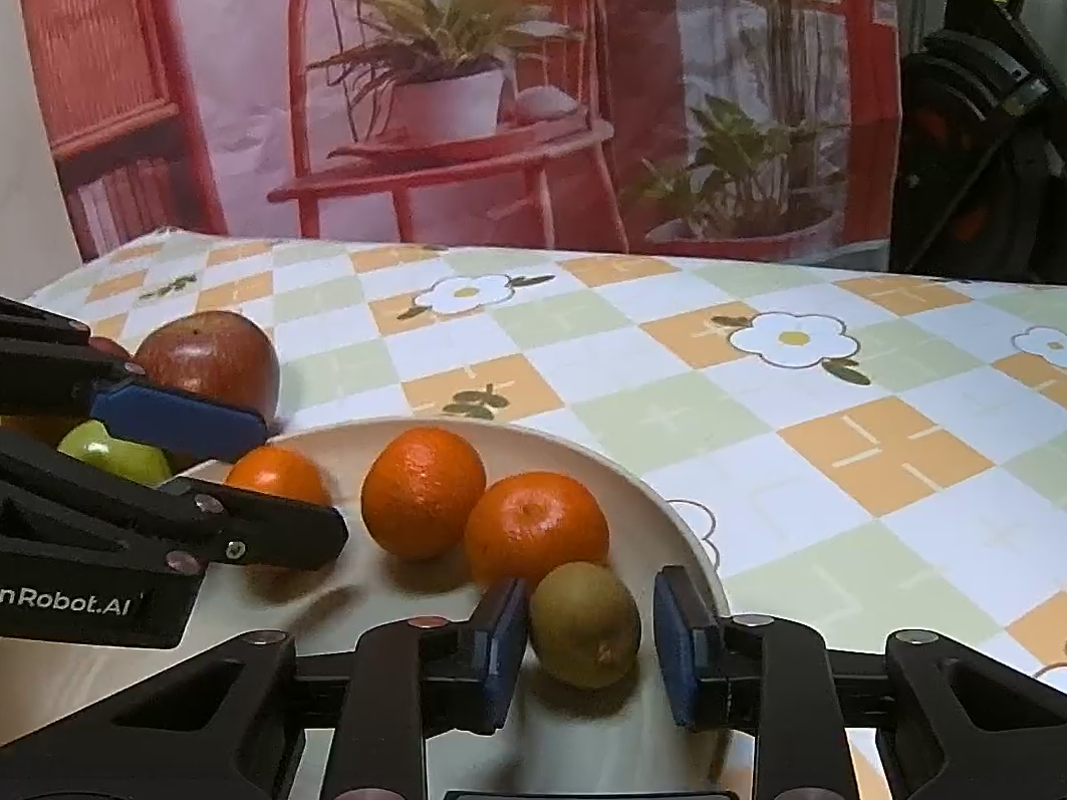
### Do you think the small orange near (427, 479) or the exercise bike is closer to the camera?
Looking at the small orange near (427, 479) and the exercise bike, what sits nearer the lens is the small orange.

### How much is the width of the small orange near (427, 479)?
Measured across, the small orange near (427, 479) comes to 3.0 centimeters.

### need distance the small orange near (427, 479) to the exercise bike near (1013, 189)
The 3D distance between the small orange near (427, 479) and the exercise bike near (1013, 189) comes to 114.5 centimeters.

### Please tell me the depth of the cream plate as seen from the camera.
The camera sees the cream plate at a depth of 15.1 centimeters.

